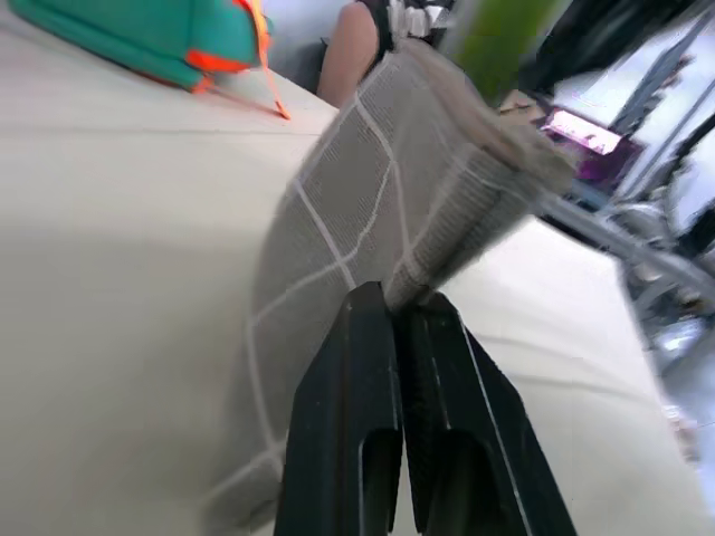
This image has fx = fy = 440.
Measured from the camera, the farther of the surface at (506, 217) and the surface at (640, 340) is the surface at (640, 340).
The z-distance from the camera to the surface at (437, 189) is 7.3 centimeters.
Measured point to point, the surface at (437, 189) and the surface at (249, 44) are 46.6 centimeters apart.
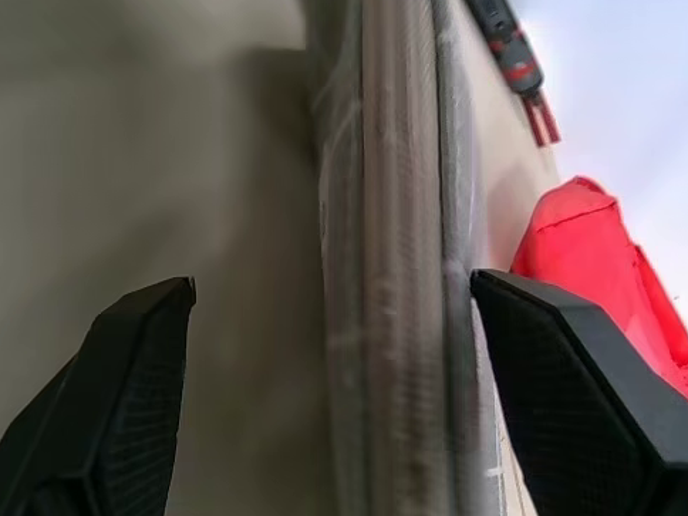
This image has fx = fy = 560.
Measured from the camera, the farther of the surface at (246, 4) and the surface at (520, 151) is the surface at (520, 151).
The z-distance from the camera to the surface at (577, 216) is 36.8 centimeters.
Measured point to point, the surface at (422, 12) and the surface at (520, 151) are 46.0 centimeters apart.
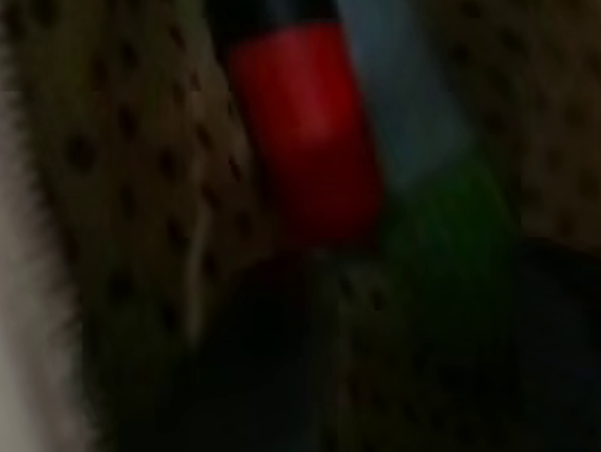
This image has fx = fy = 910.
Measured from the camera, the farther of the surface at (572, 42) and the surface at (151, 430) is the surface at (572, 42).
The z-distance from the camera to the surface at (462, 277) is 11.6 centimeters.
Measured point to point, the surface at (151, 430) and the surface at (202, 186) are 5.1 centimeters apart.
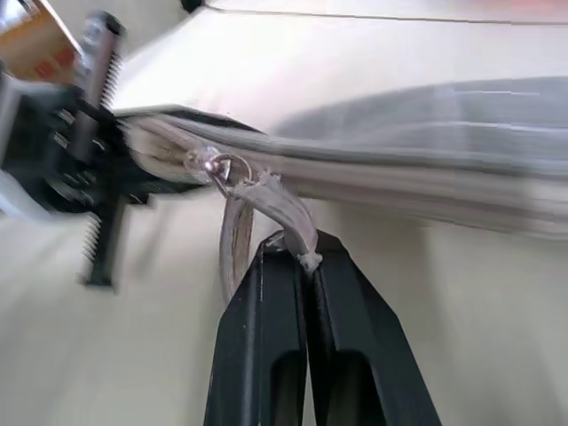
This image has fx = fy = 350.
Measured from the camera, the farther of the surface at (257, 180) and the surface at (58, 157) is the surface at (58, 157).
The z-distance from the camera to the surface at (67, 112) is 14.0 centimeters.
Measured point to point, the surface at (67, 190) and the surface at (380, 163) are 13.0 centimeters apart.
